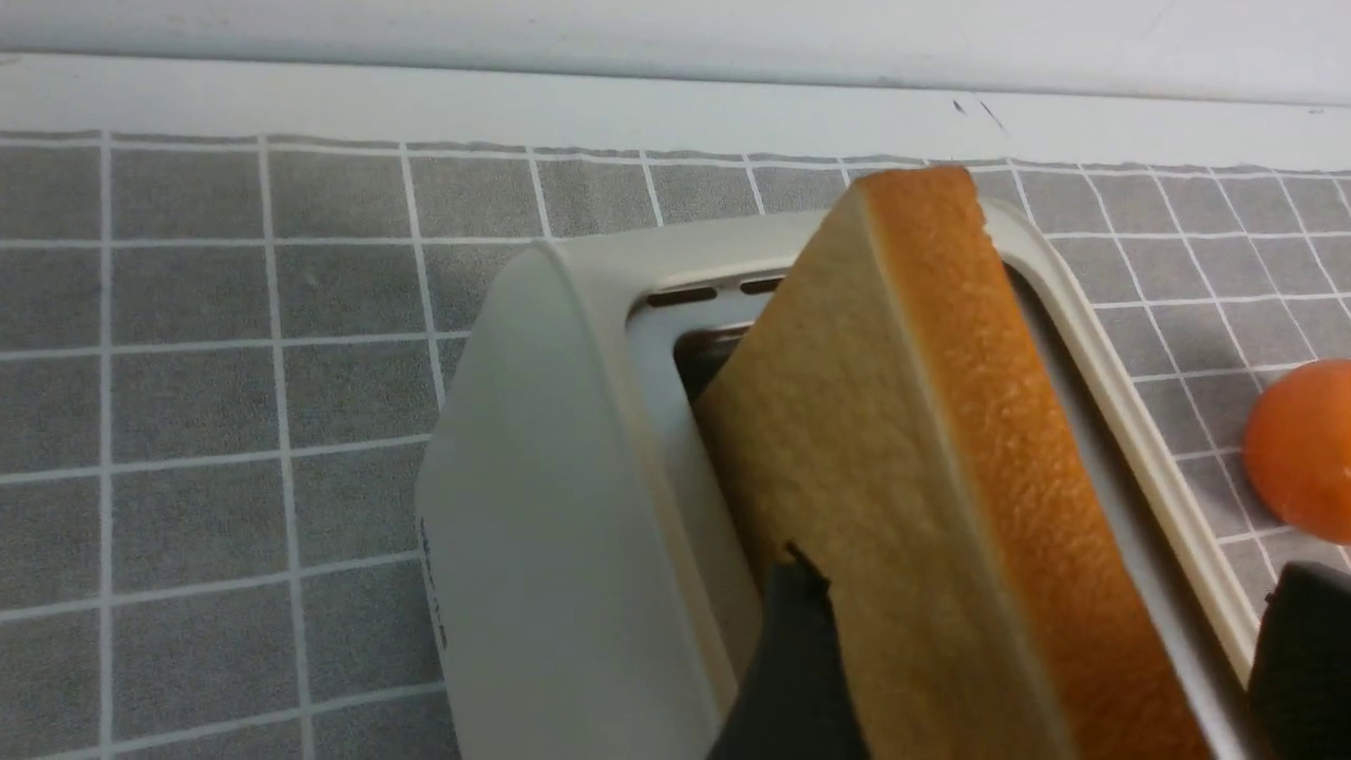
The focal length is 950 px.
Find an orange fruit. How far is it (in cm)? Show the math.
Pixel: (1296, 439)
Edges: (1297, 368), (1297, 527)
Size in pixels = 527 - 368 = 159 px
Actual size ≈ 7.3 cm
Depth = focal length × actual size / size in pixels = 950 × 7.3 / 159 = 43.6 cm
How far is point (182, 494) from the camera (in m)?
0.28
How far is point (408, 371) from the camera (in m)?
0.32
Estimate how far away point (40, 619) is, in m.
0.25
